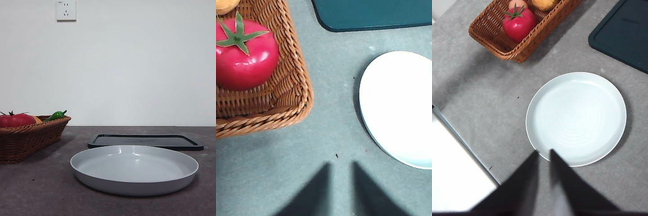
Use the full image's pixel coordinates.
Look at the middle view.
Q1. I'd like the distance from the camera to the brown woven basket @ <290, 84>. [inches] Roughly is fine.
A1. Somewhere near 13 inches.

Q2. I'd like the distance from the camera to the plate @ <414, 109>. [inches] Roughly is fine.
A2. Somewhere near 17 inches.

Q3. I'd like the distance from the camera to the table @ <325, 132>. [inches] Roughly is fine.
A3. Somewhere near 15 inches.

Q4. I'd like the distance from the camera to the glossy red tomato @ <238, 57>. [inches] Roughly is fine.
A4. Somewhere near 12 inches.

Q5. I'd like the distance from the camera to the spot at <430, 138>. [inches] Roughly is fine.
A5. Somewhere near 17 inches.

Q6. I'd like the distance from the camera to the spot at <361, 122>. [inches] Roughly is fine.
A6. Somewhere near 16 inches.

